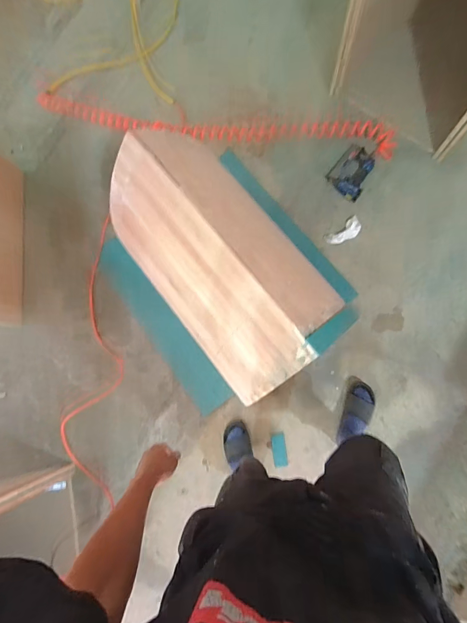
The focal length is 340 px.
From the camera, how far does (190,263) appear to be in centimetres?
101.8

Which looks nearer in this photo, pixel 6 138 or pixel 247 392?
pixel 247 392

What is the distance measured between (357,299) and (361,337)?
0.155m

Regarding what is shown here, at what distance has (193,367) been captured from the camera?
143.1 centimetres

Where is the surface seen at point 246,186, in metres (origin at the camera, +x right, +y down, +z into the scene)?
(0.058, -0.573, 1.565)

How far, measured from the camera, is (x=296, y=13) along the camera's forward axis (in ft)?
5.147

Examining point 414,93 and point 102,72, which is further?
point 102,72

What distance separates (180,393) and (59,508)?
63.2cm

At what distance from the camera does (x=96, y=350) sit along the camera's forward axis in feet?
4.788

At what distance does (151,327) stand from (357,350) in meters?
0.870

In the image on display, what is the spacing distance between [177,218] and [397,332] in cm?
98.3

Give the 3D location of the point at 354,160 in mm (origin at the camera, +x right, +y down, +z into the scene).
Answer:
(536, -668, 1506)

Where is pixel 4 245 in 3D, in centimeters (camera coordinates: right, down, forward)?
(-100.8, -29.1, 150.0)

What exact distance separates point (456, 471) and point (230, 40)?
6.889ft

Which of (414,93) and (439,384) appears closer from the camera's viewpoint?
(439,384)

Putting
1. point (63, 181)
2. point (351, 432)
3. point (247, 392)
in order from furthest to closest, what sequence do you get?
point (63, 181)
point (351, 432)
point (247, 392)

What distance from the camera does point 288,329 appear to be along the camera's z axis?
2.840ft

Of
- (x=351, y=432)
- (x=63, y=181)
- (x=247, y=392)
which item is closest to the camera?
(x=247, y=392)

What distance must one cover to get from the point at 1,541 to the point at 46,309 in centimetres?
88.4

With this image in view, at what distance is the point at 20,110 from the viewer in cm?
166.9

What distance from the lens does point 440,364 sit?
1335 millimetres

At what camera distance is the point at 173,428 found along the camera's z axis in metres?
1.408

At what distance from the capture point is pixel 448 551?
47.10 inches
